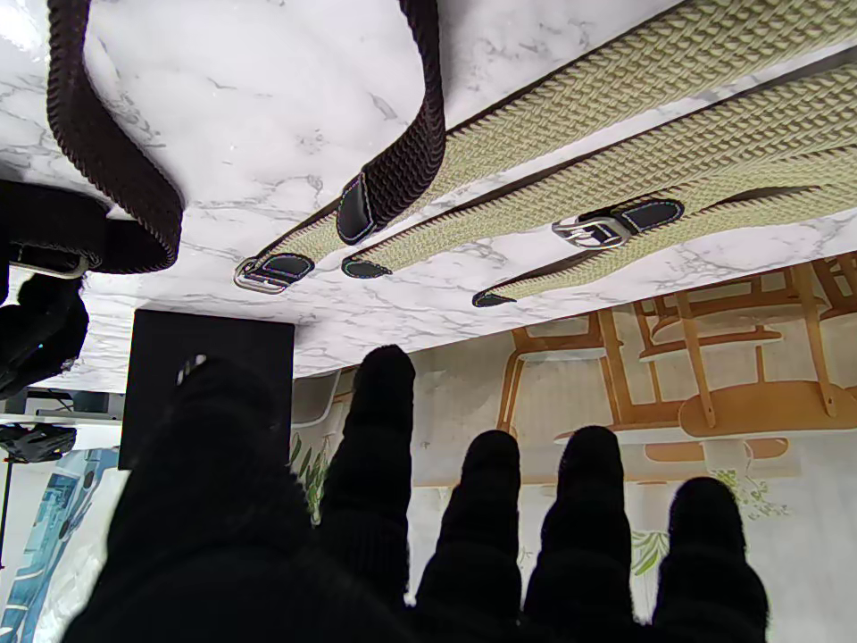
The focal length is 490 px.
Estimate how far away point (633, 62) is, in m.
0.180
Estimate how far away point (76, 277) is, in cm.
28.0
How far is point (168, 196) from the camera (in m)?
0.259
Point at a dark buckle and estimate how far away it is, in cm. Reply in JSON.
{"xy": [598, 233], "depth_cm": 31.8}
